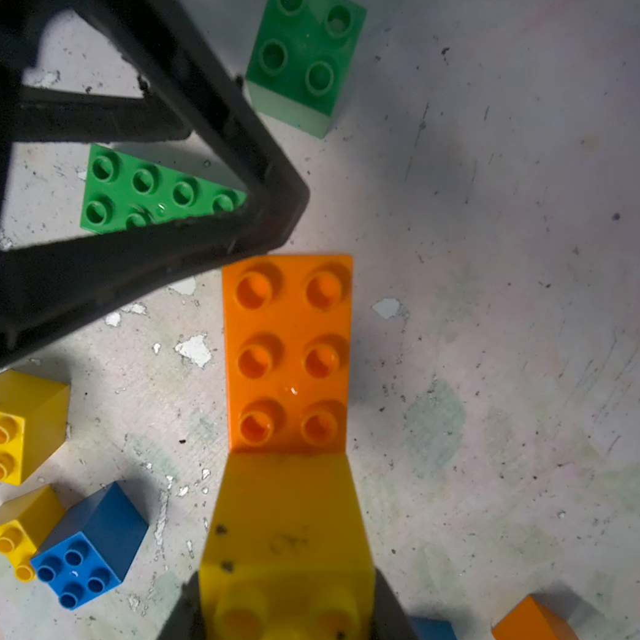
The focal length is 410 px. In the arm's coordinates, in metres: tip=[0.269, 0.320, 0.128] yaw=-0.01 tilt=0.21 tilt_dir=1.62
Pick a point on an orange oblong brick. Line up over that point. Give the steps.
Orange oblong brick: at (289, 295)
Where the gripper would land: (279, 587)
Offset right in the picture ≈ 0.002 m
Offset up in the picture ≈ 0.059 m
Picture right, in the arm's axes = (cos(yaw), sin(yaw)) = (cos(-0.01), sin(-0.01)) = (1.000, -0.010)
Picture up, in the arm's axes = (-sin(yaw), cos(yaw)) = (0.010, 1.000)
Move = offset right * picture right + offset up * picture up = 0.002 * (1.000, -0.010) + 0.059 * (0.010, 1.000) = (0.003, 0.059) m
Target = tip + move = (0.269, 0.320) + (0.003, 0.059) = (0.272, 0.379) m
Distance to move = sqrt(0.003^2 + 0.059^2) = 0.059 m
Lined up to begin with (within 0.02 m)? 0.059 >= 0.02, so no
